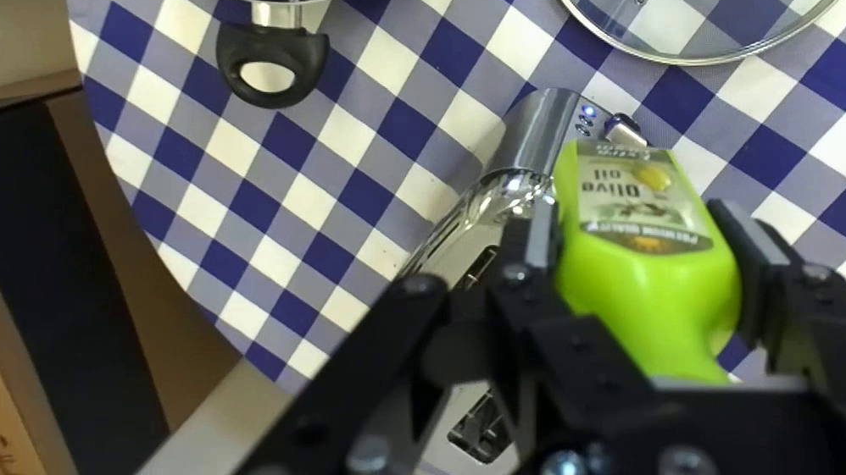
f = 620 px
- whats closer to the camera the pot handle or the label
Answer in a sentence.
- Comparing the pot handle with the label, the nearer to the camera is the label.
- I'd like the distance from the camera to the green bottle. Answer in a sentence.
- The z-distance from the camera to the green bottle is 13.4 centimeters.
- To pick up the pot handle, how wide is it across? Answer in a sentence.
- Measured across, the pot handle comes to 7.0 centimeters.
